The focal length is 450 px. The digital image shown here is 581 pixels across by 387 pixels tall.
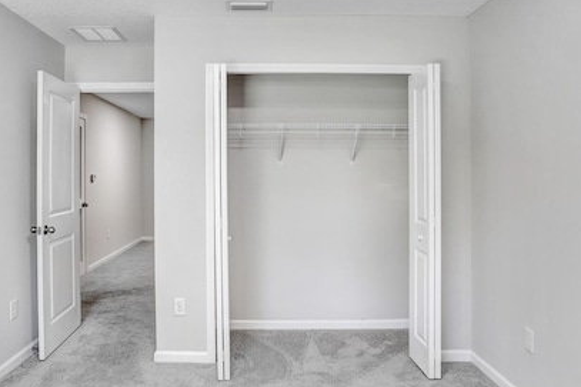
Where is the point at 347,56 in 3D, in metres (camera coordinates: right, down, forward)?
(0.39, -0.95, 3.12)

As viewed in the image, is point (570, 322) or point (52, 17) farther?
point (52, 17)

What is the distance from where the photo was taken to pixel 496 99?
284 cm

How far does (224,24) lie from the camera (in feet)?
9.95

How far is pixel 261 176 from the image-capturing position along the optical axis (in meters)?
3.61

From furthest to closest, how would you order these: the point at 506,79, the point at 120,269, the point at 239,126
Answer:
the point at 120,269 → the point at 239,126 → the point at 506,79

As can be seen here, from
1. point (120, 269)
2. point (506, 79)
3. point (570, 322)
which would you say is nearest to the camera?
point (570, 322)

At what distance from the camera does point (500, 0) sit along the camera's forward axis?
9.02ft

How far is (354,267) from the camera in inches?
146

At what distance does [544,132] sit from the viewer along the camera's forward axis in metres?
2.40

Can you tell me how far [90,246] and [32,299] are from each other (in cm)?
279

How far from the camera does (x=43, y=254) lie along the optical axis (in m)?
3.05

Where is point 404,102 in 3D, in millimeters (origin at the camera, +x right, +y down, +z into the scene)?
(893, -727, 3631)

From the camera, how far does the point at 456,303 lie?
3.25 metres

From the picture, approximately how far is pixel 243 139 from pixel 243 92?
1.22 feet

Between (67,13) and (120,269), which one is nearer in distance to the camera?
(67,13)

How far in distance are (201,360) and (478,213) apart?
82.0 inches

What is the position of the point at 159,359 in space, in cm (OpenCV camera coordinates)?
(-89, 111, 307)

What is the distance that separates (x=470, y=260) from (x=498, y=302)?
404mm

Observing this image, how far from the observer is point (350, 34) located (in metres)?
3.11

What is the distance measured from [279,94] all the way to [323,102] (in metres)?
0.35

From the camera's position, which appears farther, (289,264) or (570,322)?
(289,264)

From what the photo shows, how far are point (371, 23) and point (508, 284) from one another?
1.87 meters
